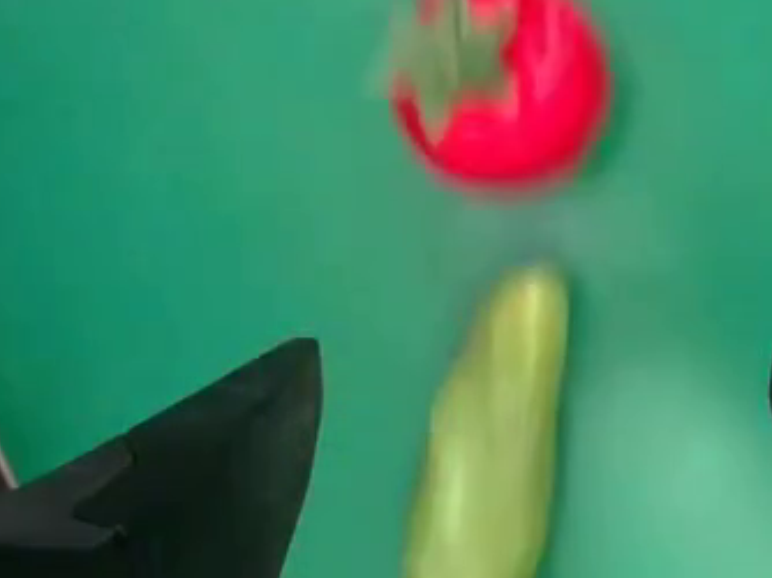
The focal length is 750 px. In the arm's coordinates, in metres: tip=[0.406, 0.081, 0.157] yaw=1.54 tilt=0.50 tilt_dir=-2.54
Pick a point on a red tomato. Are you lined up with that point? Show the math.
Red tomato: pixel (502, 70)
Where the gripper would land: (667, 323)
Error right in the picture ~ -0.038 m
Error up in the picture ~ 0.072 m
Picture right, in the arm's axes = (cos(yaw), sin(yaw)) = (cos(1.54), sin(1.54)) = (0.031, 1.000)
Picture up, in the arm's axes = (-sin(yaw), cos(yaw)) = (-1.000, 0.031)
Move = error right * picture right + error up * picture up = -0.038 * (0.031, 1.000) + 0.072 * (-1.000, 0.031) = (-0.073, -0.036) m
Target = tip + move = (0.406, 0.081) + (-0.073, -0.036) = (0.333, 0.045) m
Length of the move = sqrt((-0.073)**2 + (-0.036)**2) = 0.081 m
Lined up (within 0.02 m)? 0.081 >= 0.02, so no
